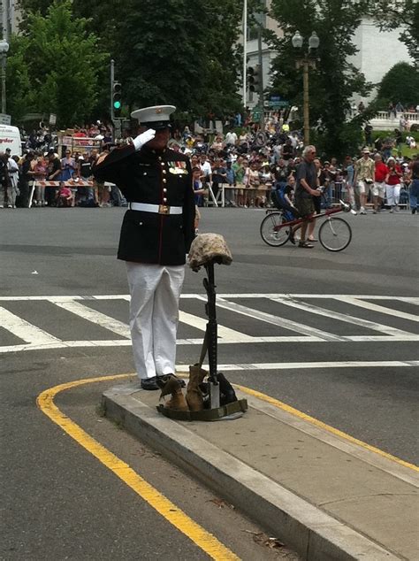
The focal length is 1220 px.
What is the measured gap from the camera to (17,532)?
5.97 metres

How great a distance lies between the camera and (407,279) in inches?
773

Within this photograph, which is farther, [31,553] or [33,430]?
[33,430]

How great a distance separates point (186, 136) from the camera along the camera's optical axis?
184ft

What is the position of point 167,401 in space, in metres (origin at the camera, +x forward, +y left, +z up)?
(8.00, 0.28, -0.79)

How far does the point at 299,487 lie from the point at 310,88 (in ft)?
133

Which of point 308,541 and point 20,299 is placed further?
point 20,299

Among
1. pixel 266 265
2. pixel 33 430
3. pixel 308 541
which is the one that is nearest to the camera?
pixel 308 541

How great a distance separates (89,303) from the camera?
14.9 metres

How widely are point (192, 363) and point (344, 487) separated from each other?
4725 mm

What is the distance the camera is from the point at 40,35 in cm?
6550

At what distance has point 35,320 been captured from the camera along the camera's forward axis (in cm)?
1332

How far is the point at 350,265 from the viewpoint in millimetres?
21234

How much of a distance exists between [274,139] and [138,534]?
53182 mm

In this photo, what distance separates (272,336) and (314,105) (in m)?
33.2

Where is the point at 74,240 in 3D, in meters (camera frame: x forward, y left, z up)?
(23.97, 2.66, 0.79)

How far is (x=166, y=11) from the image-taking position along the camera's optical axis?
221 feet

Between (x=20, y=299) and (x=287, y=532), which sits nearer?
(x=287, y=532)

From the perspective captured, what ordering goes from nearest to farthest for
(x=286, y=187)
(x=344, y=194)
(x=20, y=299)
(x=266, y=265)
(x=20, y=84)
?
(x=20, y=299) → (x=266, y=265) → (x=286, y=187) → (x=344, y=194) → (x=20, y=84)

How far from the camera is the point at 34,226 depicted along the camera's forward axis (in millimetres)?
27609

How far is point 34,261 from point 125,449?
12.3 metres

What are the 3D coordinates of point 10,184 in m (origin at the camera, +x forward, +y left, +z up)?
(36.38, 5.96, 2.87)

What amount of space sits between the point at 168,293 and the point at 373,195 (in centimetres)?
3108
